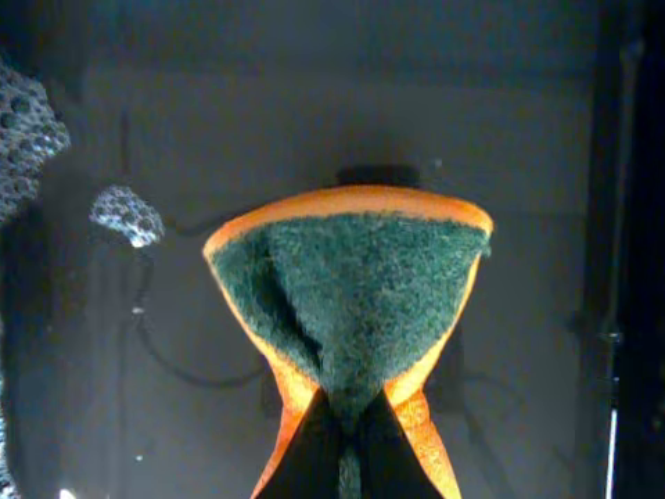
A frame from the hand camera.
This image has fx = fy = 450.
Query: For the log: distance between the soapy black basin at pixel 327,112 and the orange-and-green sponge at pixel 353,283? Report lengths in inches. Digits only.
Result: 2.2
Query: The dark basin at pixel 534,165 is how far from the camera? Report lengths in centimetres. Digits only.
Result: 12.1
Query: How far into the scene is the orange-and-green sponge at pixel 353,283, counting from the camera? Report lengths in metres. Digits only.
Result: 0.089
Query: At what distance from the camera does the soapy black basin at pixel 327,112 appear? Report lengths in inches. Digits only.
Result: 4.8
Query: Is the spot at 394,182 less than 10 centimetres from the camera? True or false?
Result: False.
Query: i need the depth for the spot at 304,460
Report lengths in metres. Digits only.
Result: 0.064
